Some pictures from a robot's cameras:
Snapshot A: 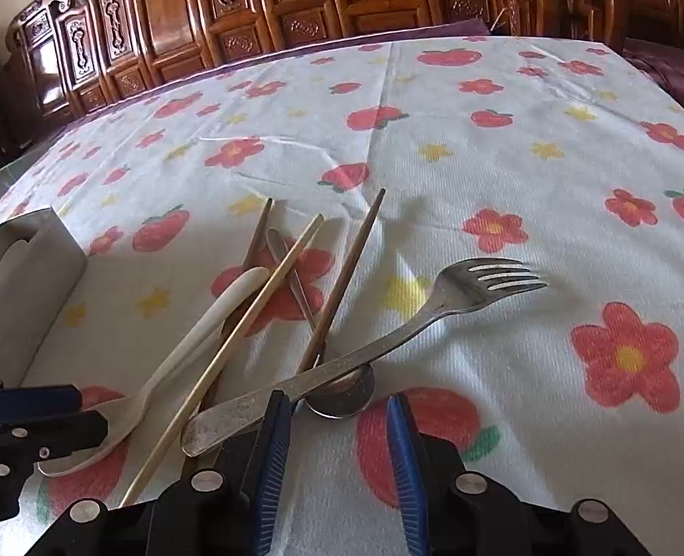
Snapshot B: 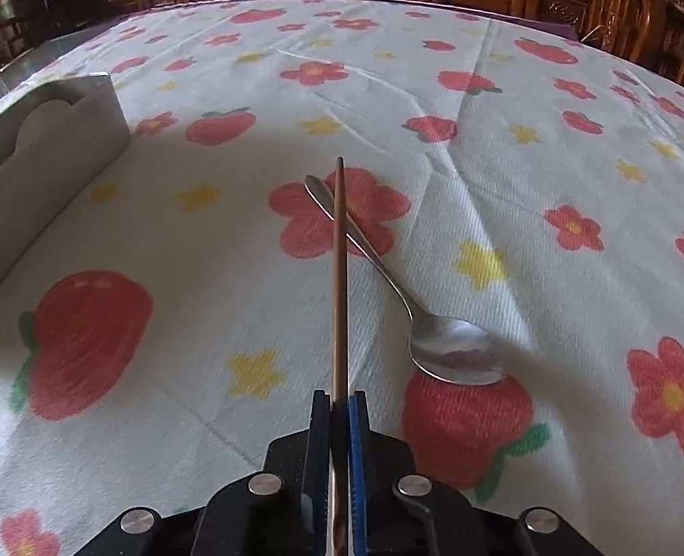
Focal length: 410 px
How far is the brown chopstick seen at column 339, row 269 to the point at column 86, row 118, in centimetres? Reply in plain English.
Measured point to point, the brown chopstick seen at column 339, row 269 and the point at column 86, row 118 are 19.7 cm apart.
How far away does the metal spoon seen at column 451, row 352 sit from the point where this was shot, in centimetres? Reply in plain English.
The distance from the camera to the metal spoon seen at column 451, row 352 is 14.5 cm.
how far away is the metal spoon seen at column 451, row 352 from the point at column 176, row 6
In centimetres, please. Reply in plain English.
The point at column 176, row 6 and the metal spoon seen at column 451, row 352 sit about 159.4 cm from each other.
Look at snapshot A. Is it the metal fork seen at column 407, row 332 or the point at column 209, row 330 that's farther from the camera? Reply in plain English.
Seen from the camera, of the metal fork seen at column 407, row 332 and the point at column 209, row 330 the further one is the point at column 209, row 330.
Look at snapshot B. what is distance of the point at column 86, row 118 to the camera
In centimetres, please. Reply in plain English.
The photo places the point at column 86, row 118 at a depth of 21.0 cm.
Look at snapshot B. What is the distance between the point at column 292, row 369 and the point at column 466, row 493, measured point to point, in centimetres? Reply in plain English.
The straight-line distance between the point at column 292, row 369 and the point at column 466, row 493 is 7.5 cm.
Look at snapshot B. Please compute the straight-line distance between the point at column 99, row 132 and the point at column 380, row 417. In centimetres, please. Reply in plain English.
A string stretched from the point at column 99, row 132 to the point at column 380, row 417 would measure 24.5 cm.
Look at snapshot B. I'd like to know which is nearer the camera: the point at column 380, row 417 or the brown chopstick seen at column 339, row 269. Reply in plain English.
When the point at column 380, row 417 and the brown chopstick seen at column 339, row 269 are compared by distance to the camera, the closer is the point at column 380, row 417.
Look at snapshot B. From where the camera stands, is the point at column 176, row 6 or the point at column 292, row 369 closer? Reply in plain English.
The point at column 176, row 6 and the point at column 292, row 369 differ in depth, and the closer of them is the point at column 292, row 369.
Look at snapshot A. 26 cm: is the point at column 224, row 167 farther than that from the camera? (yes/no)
yes
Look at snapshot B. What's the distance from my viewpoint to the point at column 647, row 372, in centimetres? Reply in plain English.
The camera depth at the point at column 647, row 372 is 13.4 cm.
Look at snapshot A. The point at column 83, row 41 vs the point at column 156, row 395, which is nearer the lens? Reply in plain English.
Checking the point at column 83, row 41 against the point at column 156, row 395, the one with less depth is the point at column 156, row 395.
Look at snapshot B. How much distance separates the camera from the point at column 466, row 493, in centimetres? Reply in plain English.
From the look of it, the point at column 466, row 493 is 11.3 cm from the camera.
